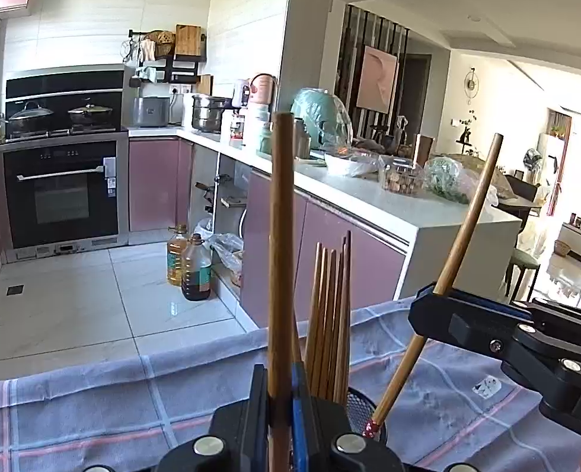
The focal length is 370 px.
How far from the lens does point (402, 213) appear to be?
0.857m

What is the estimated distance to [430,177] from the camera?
117.7 cm

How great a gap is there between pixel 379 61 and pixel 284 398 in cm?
417.6

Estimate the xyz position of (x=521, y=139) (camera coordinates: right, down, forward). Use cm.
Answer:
(391.1, -176.5, 517.4)

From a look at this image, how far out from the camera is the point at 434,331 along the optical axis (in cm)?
14.2

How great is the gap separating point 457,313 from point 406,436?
268mm

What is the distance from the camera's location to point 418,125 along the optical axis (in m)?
4.287

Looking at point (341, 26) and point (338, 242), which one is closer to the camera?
point (338, 242)

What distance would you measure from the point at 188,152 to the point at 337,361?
215.6 cm

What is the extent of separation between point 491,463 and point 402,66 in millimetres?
4450

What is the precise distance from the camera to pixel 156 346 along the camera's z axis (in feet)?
4.867

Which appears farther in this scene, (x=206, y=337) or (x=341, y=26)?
(x=341, y=26)

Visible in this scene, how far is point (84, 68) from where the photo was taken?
2.140m

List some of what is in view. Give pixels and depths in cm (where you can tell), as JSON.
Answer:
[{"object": "tilted chopstick", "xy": [462, 238]}, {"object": "upright wooden chopstick", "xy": [280, 265], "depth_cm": 9.9}, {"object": "black mesh holder", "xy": [368, 411]}, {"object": "blue-grey checked cloth", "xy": [6, 449], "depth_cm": 21.9}]

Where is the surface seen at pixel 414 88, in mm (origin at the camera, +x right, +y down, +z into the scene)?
(1545, -1872, 4131)

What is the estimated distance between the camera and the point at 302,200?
115.9 cm

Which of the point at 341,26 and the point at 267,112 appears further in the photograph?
the point at 341,26

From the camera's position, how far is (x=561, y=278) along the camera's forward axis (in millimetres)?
3387
